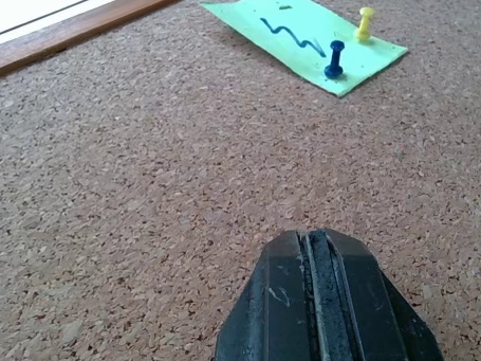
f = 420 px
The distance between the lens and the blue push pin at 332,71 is 167 mm.
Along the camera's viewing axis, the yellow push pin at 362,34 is 187 mm out.
